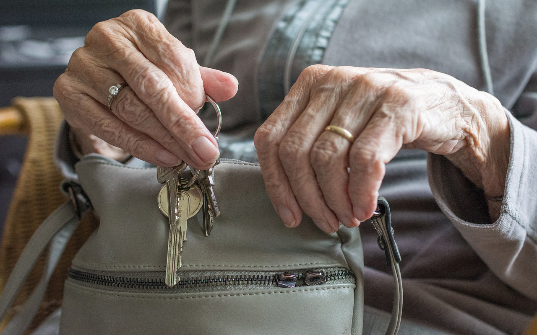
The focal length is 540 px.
Question: I'd like the real length of the metal keyring loop at (215, 134), please. Give it in mm. Just the number.
Answer: 45

Question: how long the black strap clip at (385, 231) is, in mm? Just the number.
Answer: 34

Question: Check which of the silver key at (172, 215) and the metal strap buckle at (76, 197) is farther from the camera.
Answer: metal strap buckle

Question: How much length does the silver key at (172, 215) have, in mm? Just the number.
Answer: 59

Question: How about the bunch of keys at (186, 204), does it exceed 10 mm across? Reply YES or NO.
Answer: YES

Question: How long does the bunch of keys at (186, 204) measure from end to end, in mm? Just the number.
Answer: 98

Question: From the camera, how far is the black strap clip at (385, 231), in mm? Just the number.
Answer: 264

Question: What's the spatial distance between the bunch of keys at (186, 204) and the silver key at (172, 215), in mm? Just the number.
Answer: 9

